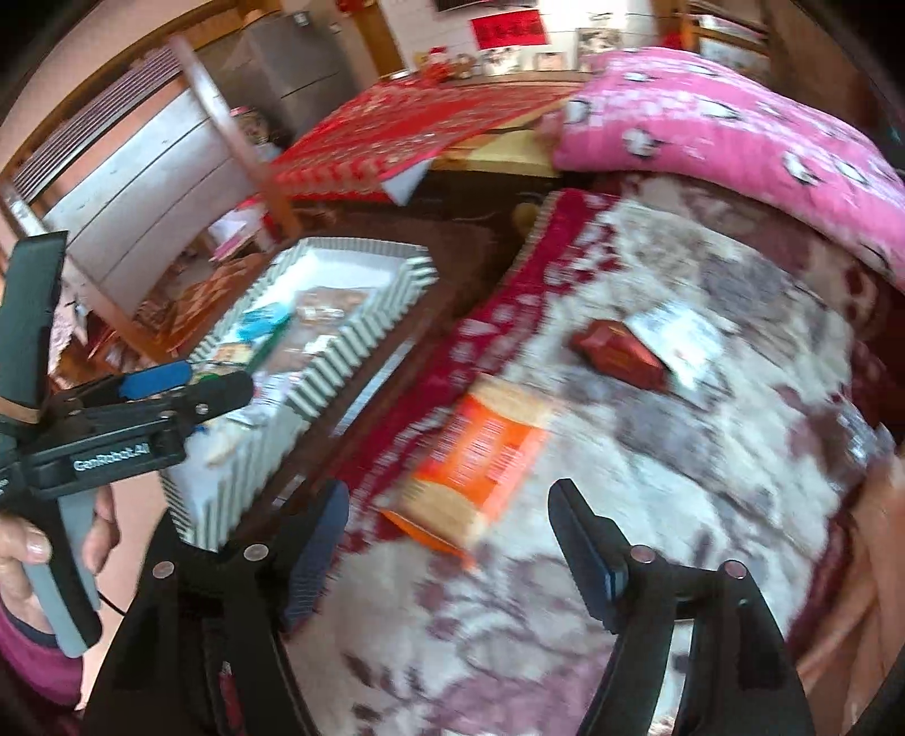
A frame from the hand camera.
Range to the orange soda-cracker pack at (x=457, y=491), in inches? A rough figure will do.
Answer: Roughly 8 inches.
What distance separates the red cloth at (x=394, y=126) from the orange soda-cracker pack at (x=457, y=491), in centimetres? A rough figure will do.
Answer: Roughly 103 centimetres.
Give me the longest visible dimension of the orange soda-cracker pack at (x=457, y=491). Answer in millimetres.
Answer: Roughly 115 millimetres.
